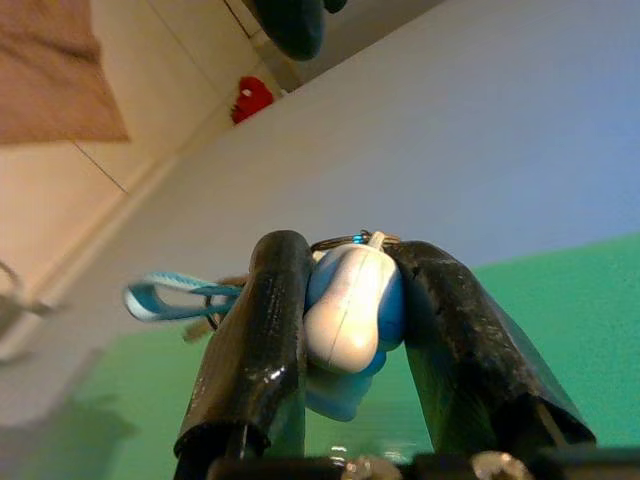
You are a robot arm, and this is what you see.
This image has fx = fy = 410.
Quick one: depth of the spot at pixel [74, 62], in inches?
36.7 in
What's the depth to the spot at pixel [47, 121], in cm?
86.8 cm
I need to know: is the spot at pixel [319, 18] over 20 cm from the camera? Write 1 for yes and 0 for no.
0
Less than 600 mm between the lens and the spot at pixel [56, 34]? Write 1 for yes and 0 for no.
0
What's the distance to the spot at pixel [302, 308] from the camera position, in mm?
71 mm
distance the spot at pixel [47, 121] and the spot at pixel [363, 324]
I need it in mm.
1031 mm
